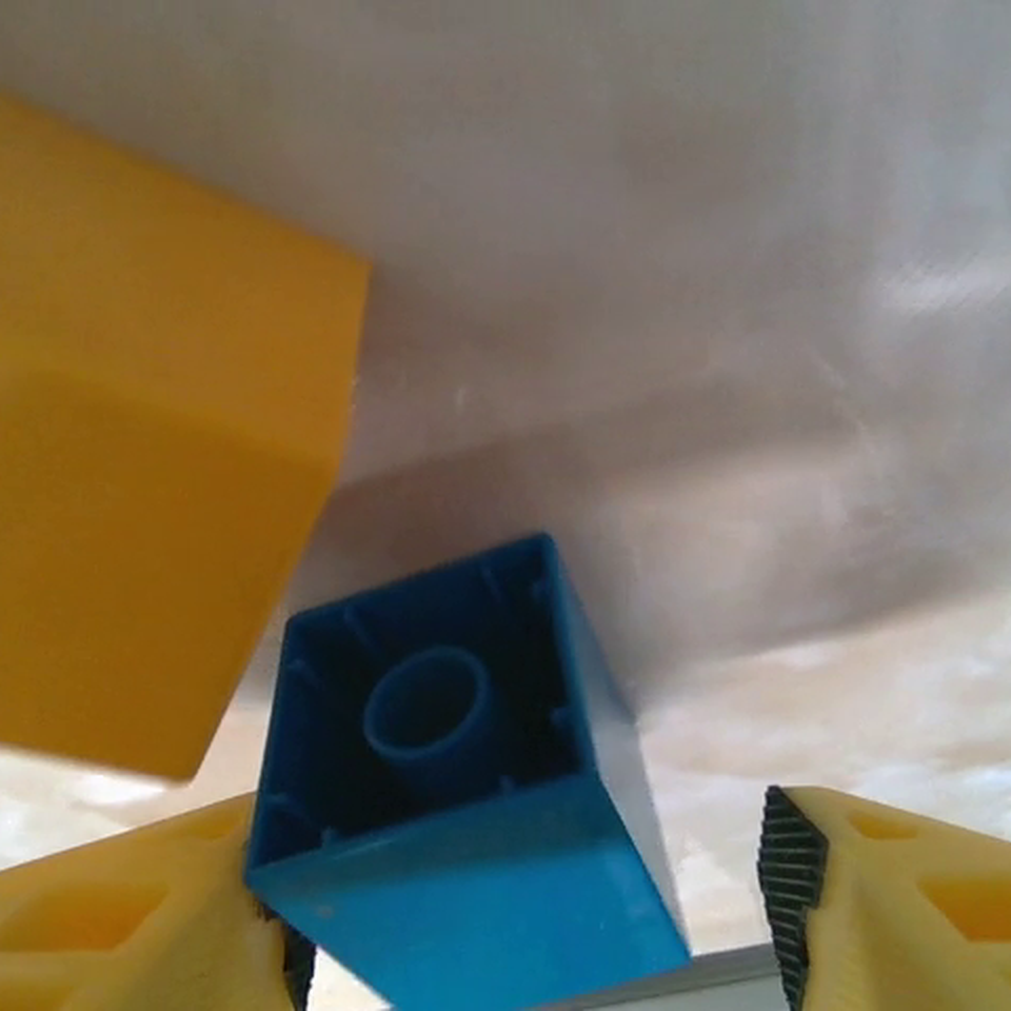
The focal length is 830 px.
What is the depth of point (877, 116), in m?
0.068
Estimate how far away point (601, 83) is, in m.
0.064
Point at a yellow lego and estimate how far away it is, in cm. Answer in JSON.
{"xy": [112, 352], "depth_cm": 4.3}
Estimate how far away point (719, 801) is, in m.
0.126
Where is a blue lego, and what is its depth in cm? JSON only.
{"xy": [453, 833], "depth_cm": 7.0}
